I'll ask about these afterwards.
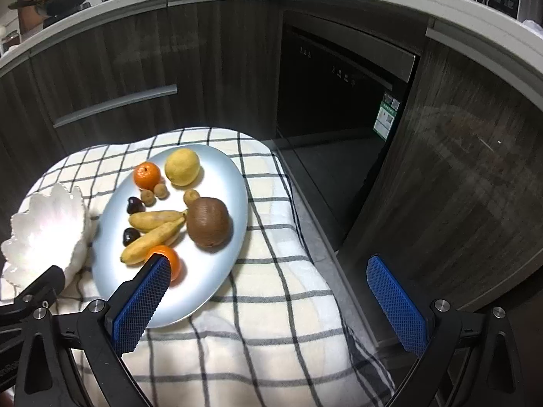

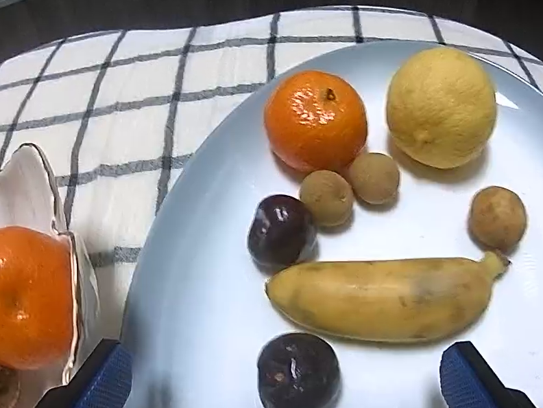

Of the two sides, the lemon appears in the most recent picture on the right.
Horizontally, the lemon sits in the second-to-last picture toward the left.
